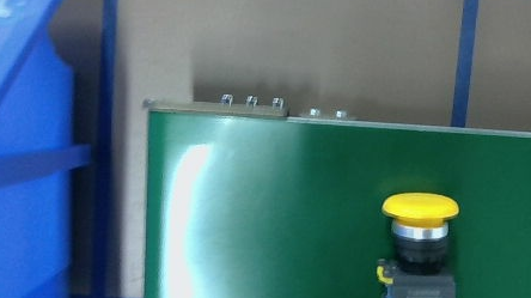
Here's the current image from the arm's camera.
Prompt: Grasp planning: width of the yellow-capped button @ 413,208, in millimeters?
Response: 19 mm

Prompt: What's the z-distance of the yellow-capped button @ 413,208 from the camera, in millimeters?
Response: 302 mm

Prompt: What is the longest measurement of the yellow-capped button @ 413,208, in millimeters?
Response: 41 mm

